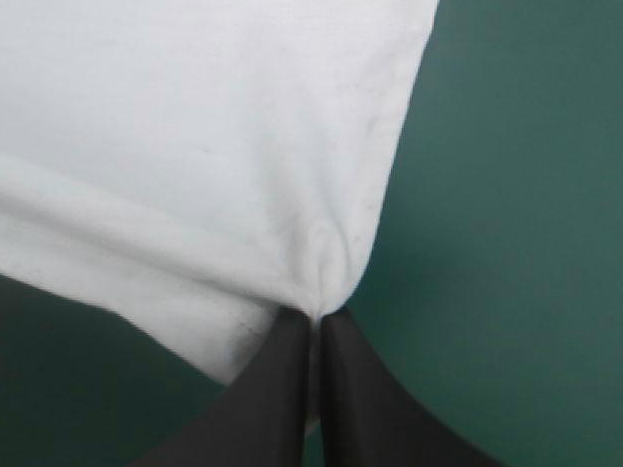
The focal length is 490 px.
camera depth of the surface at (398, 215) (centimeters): 21.2
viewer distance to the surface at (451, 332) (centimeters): 21.5
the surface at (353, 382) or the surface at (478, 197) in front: surface at (353, 382)
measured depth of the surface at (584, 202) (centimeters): 20.4
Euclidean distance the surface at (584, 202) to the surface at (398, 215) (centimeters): 7.5
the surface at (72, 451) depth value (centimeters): 23.5
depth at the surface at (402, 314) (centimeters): 21.7
